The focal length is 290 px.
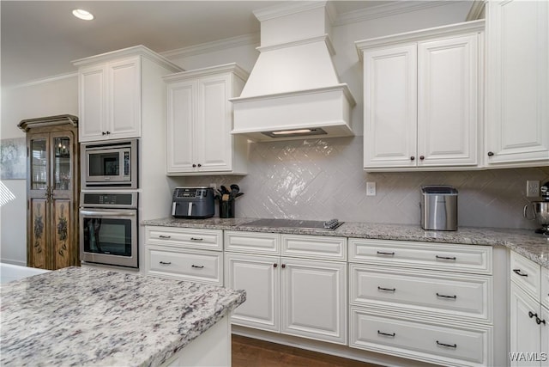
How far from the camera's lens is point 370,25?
2572 mm

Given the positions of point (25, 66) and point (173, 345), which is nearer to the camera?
point (173, 345)

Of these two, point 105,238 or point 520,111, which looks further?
point 105,238

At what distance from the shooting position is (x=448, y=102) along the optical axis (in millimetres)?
2041

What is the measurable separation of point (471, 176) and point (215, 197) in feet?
7.51

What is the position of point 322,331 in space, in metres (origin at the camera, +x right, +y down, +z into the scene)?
(0.35, 1.07, 2.09)

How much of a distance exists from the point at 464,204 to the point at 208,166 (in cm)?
222

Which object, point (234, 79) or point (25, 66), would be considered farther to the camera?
point (25, 66)

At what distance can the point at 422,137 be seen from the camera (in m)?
2.10

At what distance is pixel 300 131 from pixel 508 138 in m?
1.40

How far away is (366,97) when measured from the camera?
224 cm

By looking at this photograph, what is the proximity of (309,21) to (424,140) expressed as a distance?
1.34 metres

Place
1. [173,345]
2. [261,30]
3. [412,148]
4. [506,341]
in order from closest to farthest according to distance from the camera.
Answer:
[173,345], [506,341], [412,148], [261,30]

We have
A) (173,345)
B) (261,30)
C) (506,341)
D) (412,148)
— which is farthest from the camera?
(261,30)

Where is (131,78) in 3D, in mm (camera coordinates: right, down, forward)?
(-1353, -991, 2725)

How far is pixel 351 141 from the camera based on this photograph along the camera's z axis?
261 centimetres

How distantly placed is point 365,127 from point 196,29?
194cm

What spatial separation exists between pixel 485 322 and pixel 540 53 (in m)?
1.57

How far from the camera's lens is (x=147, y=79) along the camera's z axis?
2.77 metres

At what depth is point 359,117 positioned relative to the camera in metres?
2.57

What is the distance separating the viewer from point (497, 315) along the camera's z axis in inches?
67.4

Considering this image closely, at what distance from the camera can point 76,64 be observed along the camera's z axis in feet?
9.65

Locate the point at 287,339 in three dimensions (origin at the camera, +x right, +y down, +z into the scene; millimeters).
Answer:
(107, 1244, 2305)
